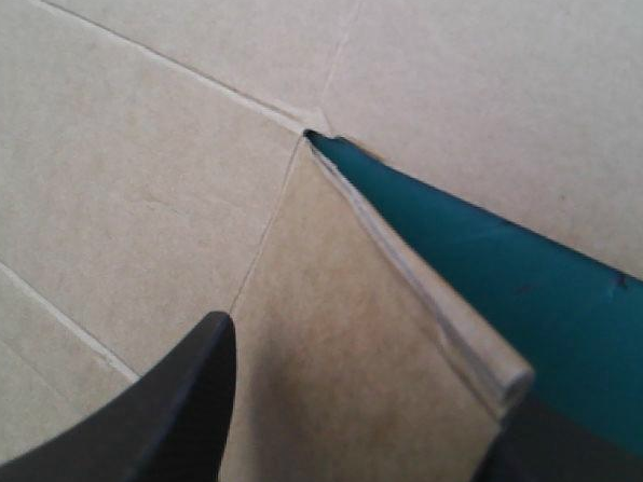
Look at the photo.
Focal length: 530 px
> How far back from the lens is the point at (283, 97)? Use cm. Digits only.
14.0
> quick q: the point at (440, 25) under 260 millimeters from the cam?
yes
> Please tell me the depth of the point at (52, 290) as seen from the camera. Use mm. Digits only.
192
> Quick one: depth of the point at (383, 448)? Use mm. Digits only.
92
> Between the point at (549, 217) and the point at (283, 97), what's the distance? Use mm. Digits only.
72
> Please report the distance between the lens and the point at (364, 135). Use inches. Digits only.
5.1
